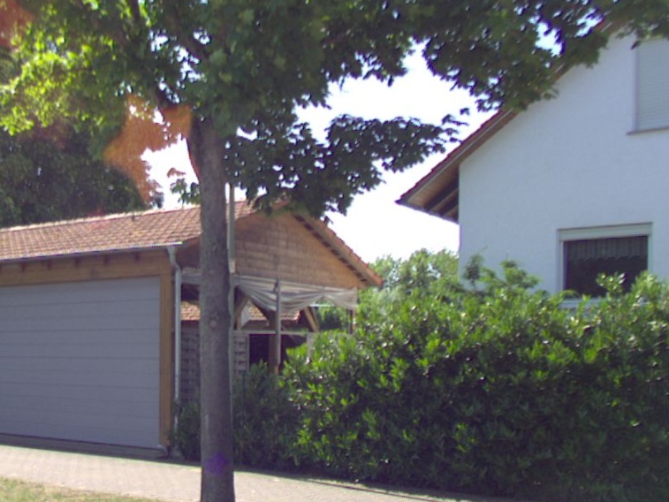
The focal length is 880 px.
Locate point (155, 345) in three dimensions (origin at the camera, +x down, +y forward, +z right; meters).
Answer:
(1.38, 13.22, -2.70)

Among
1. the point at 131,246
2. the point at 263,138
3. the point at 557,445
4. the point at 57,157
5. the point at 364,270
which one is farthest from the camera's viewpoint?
the point at 57,157

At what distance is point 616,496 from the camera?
945cm

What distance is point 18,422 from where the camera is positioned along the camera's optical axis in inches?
576

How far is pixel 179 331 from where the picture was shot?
13.0m

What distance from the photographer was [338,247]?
1688cm

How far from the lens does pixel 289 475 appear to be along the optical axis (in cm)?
1137

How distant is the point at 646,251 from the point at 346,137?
8.05m

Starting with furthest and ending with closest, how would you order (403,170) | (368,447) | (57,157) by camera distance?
1. (57,157)
2. (368,447)
3. (403,170)

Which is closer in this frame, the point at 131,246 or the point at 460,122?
the point at 460,122

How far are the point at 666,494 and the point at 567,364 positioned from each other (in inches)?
58.5

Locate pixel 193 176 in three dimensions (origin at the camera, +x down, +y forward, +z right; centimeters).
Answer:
(-66, 800, -127)

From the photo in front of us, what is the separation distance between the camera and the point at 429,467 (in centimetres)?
1036

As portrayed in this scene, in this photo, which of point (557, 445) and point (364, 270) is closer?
point (557, 445)

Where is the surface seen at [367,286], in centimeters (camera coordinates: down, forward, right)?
(72, 1844, 61)

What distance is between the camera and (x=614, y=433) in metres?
9.44

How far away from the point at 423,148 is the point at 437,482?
13.4 feet

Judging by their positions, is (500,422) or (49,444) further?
(49,444)

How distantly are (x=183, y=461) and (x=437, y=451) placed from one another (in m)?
4.03

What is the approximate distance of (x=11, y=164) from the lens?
99.4 feet

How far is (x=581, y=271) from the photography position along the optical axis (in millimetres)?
16400

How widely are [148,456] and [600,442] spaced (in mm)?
6313

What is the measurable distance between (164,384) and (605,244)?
23.2ft
